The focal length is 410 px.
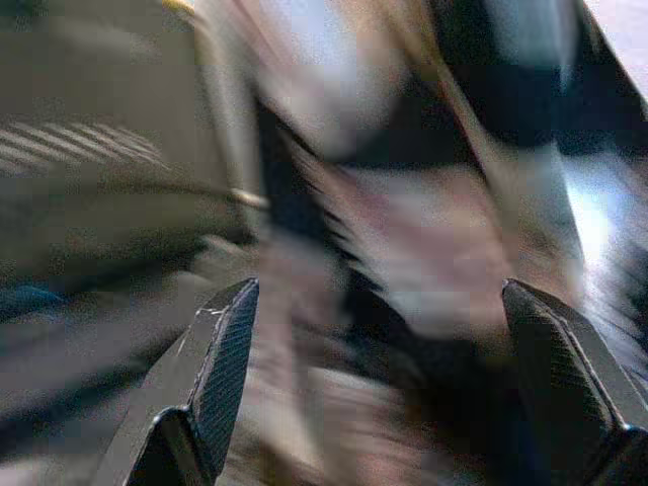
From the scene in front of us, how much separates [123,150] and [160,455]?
422mm

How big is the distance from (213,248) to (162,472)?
0.454 metres

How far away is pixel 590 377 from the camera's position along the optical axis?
7.2cm

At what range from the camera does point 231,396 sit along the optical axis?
0.086 metres

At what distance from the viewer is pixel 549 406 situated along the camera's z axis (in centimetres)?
8.4

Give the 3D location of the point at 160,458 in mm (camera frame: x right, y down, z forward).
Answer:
(-26, 34, 65)

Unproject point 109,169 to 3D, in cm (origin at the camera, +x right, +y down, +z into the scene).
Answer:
(-22.1, -7.3, 41.8)

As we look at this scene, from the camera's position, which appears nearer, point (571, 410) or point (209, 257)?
point (571, 410)

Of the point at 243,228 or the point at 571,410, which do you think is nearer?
the point at 571,410

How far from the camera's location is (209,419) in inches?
2.89

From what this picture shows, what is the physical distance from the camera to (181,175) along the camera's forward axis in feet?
1.536

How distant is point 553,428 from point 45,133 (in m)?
0.444

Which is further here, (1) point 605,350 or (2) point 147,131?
(2) point 147,131

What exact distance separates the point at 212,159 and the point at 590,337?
463 millimetres

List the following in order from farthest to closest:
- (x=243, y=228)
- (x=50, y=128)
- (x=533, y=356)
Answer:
(x=243, y=228) → (x=50, y=128) → (x=533, y=356)

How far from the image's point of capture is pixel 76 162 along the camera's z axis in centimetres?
39.7

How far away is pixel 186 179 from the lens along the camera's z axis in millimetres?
473

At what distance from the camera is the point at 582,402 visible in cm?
7.2

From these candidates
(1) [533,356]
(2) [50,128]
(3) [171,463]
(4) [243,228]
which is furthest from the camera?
(4) [243,228]

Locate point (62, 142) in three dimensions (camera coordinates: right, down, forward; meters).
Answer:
(-0.249, -0.093, 0.385)

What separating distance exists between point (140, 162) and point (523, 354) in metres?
0.433

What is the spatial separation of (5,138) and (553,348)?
440 millimetres

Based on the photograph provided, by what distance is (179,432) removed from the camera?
0.221 feet
